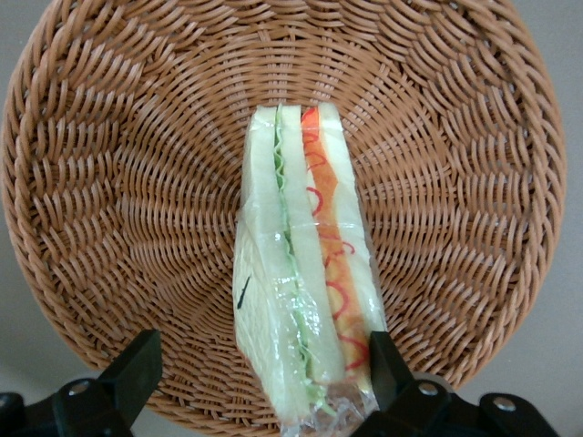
Input: At which pixel can you see the basket, and how far away, in mm?
Output: 137,182, 225 millimetres
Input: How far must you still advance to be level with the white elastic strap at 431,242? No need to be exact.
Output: not in this picture
